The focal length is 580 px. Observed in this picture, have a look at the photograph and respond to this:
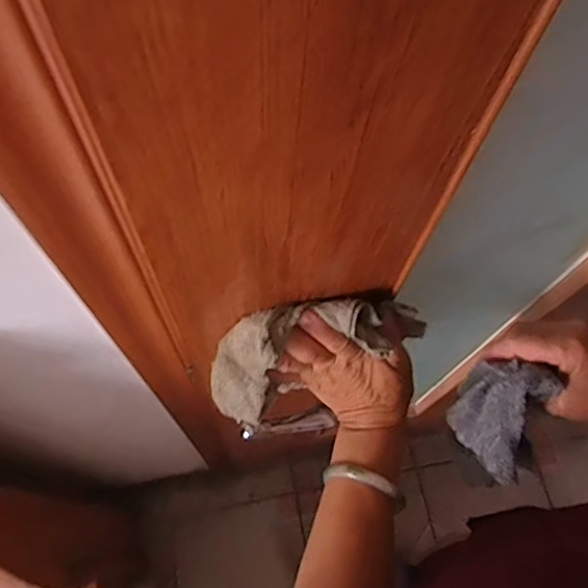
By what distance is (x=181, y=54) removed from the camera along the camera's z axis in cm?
18.3

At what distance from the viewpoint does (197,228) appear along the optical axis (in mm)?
285

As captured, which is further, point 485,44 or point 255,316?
point 255,316

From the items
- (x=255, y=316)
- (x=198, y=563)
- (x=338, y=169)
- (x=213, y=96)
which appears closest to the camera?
(x=213, y=96)

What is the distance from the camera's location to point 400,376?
470 millimetres

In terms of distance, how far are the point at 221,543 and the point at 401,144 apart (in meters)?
1.324

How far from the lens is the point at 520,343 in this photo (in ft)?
1.519

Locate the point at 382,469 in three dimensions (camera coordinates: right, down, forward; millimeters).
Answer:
(70, 140, 463)

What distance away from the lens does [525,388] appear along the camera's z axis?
0.444 metres

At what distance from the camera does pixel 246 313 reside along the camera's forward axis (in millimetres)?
412

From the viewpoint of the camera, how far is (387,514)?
1.473 feet

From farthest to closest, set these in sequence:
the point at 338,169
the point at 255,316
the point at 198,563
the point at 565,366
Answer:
1. the point at 198,563
2. the point at 565,366
3. the point at 255,316
4. the point at 338,169

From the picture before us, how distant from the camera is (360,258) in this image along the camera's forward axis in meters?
0.365

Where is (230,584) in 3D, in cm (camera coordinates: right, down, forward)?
(-14.9, 68.0, 136.3)

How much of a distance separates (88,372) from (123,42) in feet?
1.404

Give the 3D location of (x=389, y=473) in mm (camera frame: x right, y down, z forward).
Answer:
(76, 143, 466)

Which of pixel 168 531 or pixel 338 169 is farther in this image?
pixel 168 531

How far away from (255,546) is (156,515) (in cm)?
24.7

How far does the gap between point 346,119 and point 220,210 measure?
0.248 feet

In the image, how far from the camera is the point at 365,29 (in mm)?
192

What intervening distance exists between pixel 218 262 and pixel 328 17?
164 millimetres

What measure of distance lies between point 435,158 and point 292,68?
0.339 ft

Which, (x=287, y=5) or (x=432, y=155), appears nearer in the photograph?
(x=287, y=5)
